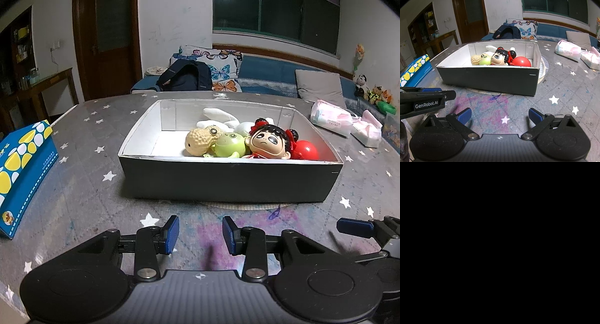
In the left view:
I'm wondering whether the tan peanut toy at (200, 143) is less wide than 8 cm. (yes/no) Yes
How long is the tan peanut toy at (200, 143), measured along its longest visible side? (in centimetres) Number only. 5.8
whats closer to the camera the red ball at (306, 151) or the white plush at (220, 116) red ball
the dark open box at (225, 182) or the dark bag at (185, 76) nearer to camera dark open box
